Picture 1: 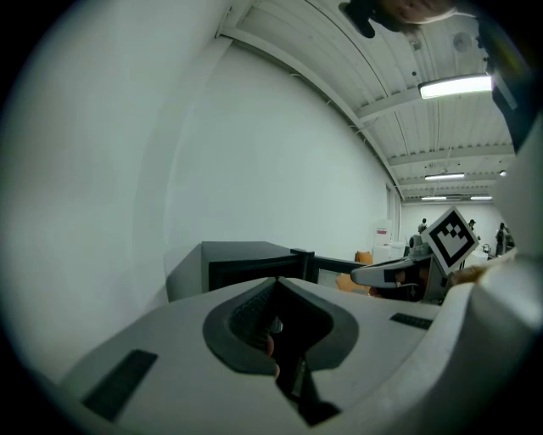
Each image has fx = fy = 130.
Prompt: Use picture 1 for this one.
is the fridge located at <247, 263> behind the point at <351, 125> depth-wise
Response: no

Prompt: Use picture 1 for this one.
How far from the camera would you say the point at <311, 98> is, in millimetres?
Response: 1095 mm

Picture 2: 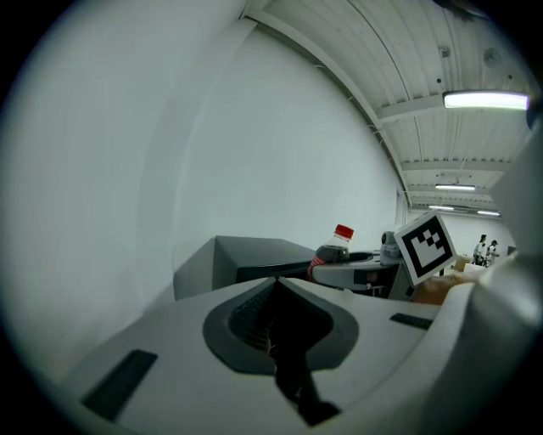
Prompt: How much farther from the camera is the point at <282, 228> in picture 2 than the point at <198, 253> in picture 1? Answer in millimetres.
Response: 156 mm

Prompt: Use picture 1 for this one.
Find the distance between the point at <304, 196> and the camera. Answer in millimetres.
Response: 984 mm

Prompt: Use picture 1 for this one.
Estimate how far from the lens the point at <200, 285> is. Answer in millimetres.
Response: 580 mm

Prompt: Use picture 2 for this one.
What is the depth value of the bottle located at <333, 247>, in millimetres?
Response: 197 mm

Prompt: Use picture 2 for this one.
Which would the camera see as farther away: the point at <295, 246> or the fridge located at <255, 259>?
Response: the point at <295, 246>

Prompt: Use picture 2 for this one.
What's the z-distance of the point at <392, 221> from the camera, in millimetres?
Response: 2396 mm

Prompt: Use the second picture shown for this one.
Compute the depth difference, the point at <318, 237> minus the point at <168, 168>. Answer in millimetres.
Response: 545 mm

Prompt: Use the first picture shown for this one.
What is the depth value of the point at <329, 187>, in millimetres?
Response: 1182 mm

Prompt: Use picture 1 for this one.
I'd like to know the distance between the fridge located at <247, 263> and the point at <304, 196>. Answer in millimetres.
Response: 751 mm

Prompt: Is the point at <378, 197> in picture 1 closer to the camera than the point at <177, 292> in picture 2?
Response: no

